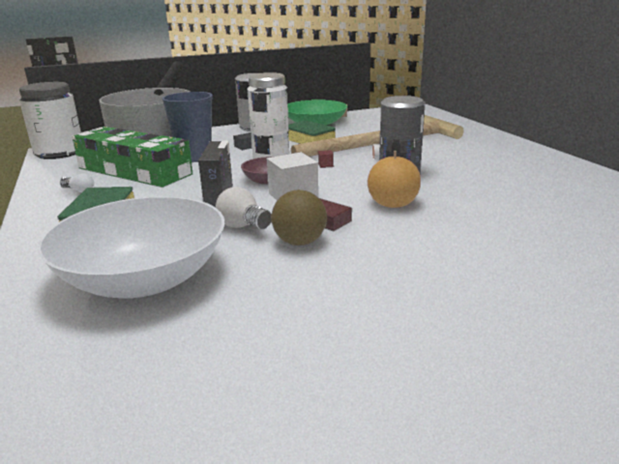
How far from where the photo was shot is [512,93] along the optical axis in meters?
1.031

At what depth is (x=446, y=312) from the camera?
0.504m

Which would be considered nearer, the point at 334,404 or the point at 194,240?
the point at 334,404

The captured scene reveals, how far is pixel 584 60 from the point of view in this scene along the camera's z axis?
86.4cm

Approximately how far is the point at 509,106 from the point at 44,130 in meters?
0.878

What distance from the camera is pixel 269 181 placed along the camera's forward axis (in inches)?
30.80

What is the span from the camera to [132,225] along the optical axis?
63.3 cm

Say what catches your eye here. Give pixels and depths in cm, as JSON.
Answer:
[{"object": "cube", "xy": [292, 174], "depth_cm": 73.7}, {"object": "hammer", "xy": [373, 138], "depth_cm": 99.2}, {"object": "box", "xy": [215, 171], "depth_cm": 72.2}, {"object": "sponge", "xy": [309, 131], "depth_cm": 100.1}]

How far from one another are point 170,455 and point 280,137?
612 mm

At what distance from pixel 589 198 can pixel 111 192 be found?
668 mm

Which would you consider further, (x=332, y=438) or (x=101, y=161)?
(x=101, y=161)

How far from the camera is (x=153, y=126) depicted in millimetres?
959

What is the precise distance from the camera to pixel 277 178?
75.0cm

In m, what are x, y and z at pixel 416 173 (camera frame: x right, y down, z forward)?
(0.143, -0.078, 0.707)

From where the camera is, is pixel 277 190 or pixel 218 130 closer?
pixel 277 190

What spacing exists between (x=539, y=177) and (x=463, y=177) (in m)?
0.116

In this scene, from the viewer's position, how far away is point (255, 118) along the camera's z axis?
873 millimetres

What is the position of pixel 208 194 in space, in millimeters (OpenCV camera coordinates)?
(-141, -52, 737)
